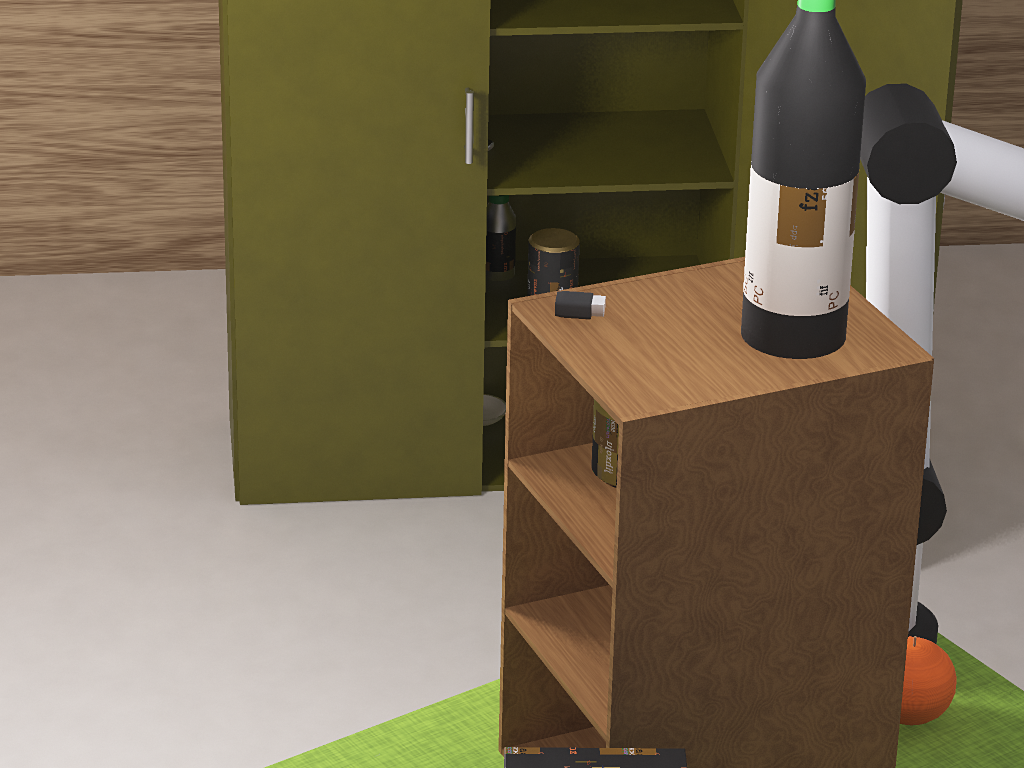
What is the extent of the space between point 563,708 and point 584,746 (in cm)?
4.0

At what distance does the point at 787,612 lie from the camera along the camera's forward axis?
2.699m

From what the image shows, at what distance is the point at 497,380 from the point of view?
4.894 metres

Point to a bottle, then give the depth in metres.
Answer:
[803,189], 2.562 metres

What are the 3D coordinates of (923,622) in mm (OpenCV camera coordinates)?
(397, 230, 3083)

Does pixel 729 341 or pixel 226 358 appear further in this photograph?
pixel 226 358

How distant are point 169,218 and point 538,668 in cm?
247.7

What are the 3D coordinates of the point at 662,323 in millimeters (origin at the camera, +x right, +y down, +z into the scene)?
(127, -51, 2687)

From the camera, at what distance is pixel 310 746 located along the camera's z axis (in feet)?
13.506

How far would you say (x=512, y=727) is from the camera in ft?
9.605

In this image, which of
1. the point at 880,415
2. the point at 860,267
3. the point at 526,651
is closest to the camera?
the point at 880,415

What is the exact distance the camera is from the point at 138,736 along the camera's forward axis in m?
4.128

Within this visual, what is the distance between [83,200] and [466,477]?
3.132 feet

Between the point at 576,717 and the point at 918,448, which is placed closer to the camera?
the point at 918,448

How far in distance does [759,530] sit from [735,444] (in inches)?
3.63

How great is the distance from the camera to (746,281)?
2.640 meters

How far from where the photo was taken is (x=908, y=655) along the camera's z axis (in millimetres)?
2958

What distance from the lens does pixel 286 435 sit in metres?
4.591
